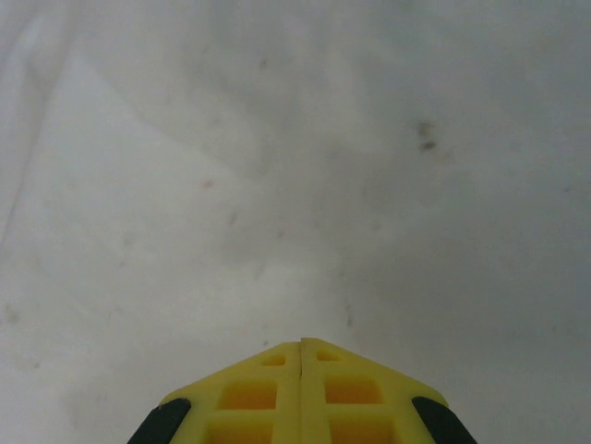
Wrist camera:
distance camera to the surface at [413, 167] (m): 0.108
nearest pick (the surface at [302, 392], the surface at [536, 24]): surface at [302, 392]
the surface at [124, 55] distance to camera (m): 0.147
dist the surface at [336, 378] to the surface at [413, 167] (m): 0.066
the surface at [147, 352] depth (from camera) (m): 0.144
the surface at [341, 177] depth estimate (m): 0.116
